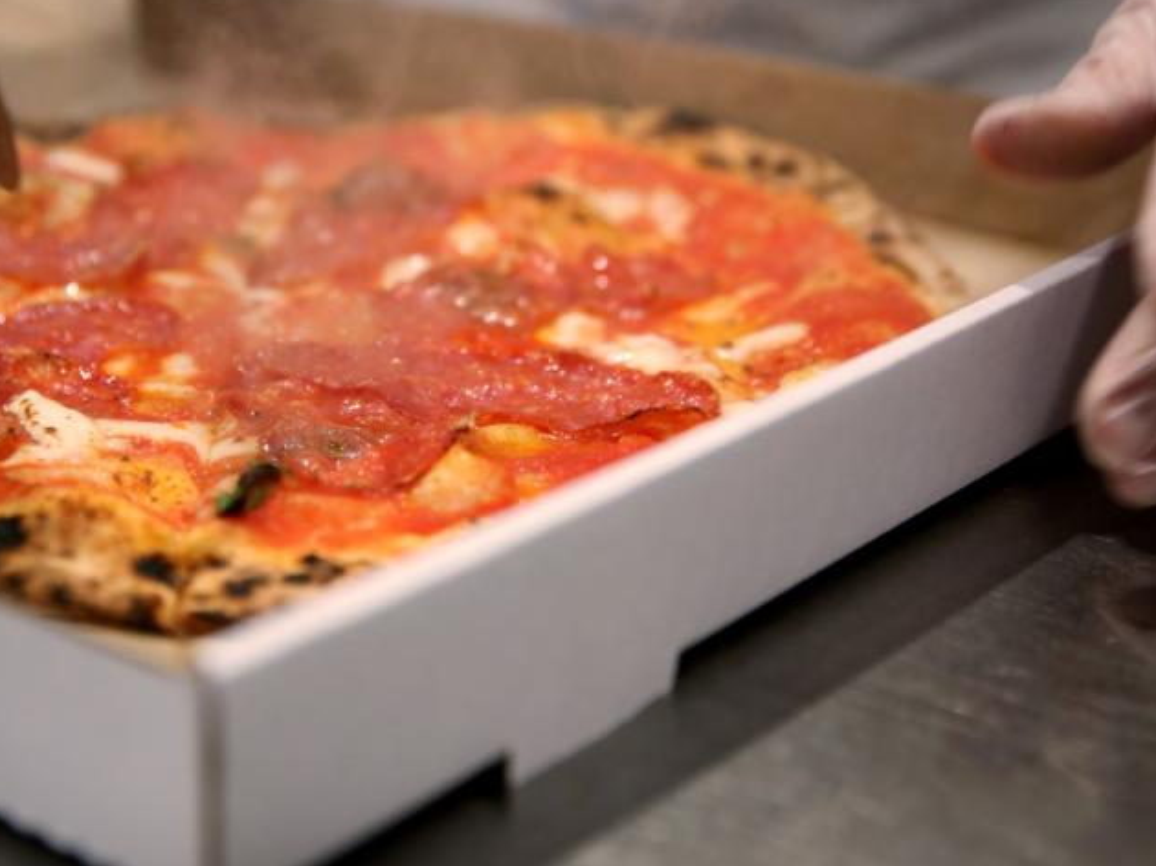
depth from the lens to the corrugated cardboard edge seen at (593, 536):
23.1 in
